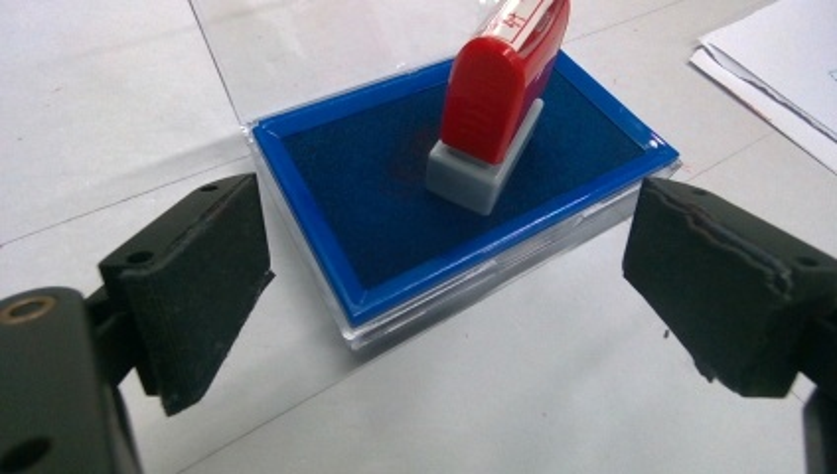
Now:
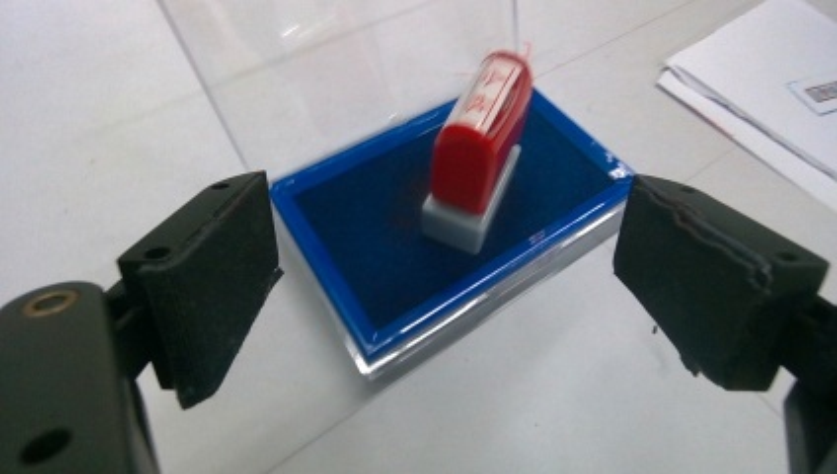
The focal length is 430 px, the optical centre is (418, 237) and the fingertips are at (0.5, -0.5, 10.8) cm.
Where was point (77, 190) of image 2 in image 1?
[37, 118]
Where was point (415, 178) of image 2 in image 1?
[421, 131]
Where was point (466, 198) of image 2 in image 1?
[483, 142]
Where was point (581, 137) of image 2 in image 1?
[609, 102]
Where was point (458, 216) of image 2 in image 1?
[471, 166]
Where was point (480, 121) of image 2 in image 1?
[511, 38]
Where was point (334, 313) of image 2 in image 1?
[317, 268]
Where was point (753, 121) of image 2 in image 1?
[792, 107]
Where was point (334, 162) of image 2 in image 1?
[331, 106]
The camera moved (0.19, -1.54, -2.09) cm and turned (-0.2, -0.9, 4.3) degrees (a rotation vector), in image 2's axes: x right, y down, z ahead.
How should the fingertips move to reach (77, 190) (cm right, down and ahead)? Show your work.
Same point in image 1: (37, 118)
Lens distortion: small
With the camera's turn undone = (37, 118) rotated by (0.2, 0.9, -4.3) degrees = (41, 146)
Disparity in y = 146 - 190 = -44 px
Pixels from centre = 146 - 237 = -91 px
Depth = (focal length × move down - pixels from centre × move ahead) / disparity = (430 × (-1.54) - (-91) × (-2.09)) / (-44) = (-662.2 - 190.19) / (-44) = -852.39 / (-44) = 19.4 cm
Right of the camera ≈ -15.6 cm
Down from the camera ≈ -2.1 cm
Offset = (right, down, depth) - fingertips = (-15.6, -2.1, 19.4) - (0.5, -0.5, 10.8) = (-16.1, -1.6, 8.6) cm
Would the fingertips close on that exact spot? no
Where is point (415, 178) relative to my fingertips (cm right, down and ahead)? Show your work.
Same point in image 1: (421, 131)
Lens distortion: small
With the camera's turn undone = (421, 131) rotated by (0.2, 0.9, -4.3) degrees = (420, 129)
Disparity in y = 129 - 178 = -49 px
Pixels from centre = 129 - 237 = -108 px
Depth = (focal length × move down - pixels from centre × move ahead) / disparity = (430 × (-1.54) - (-108) × (-2.09)) / (-49) = (-662.2 - 225.72) / (-49) = -887.92 / (-49) = 18.1 cm
Right of the camera = (x - centre x) × depth / focal length = (415 - 418) × 18.1 / 430 = -0.1 cm
Down from the camera = (y - centre y) × depth / focal length = (178 - 237) × 18.1 / 430 = -2.5 cm
Offset = (right, down, depth) - fingertips = (-0.1, -2.5, 18.1) - (0.5, -0.5, 10.8) = (-0.6, -2.0, 7.3) cm
Would the fingertips close on that exact spot? no
